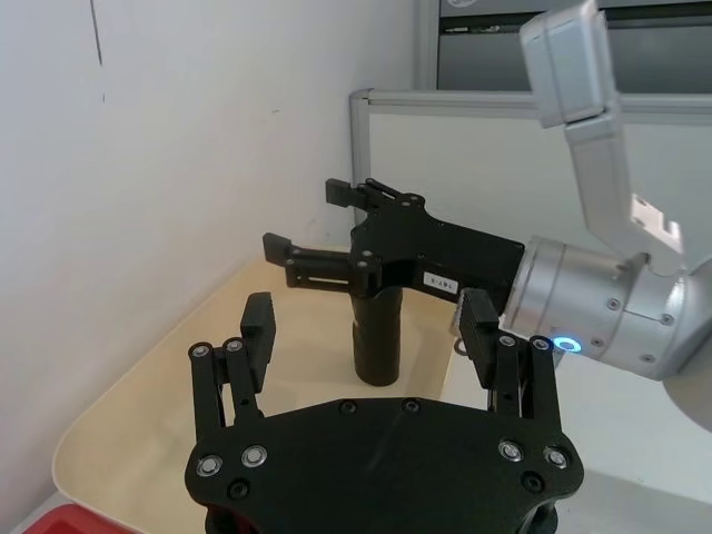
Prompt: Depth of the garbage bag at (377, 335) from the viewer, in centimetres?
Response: approximately 40.0 centimetres

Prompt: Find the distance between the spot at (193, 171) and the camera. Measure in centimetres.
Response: approximately 38.6 centimetres

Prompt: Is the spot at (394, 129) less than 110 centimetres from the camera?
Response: yes

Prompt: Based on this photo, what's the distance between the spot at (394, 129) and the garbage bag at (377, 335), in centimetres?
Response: approximately 47.7 centimetres

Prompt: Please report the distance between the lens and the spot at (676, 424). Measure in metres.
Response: approximately 0.438 metres

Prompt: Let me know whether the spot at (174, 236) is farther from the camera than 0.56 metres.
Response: no

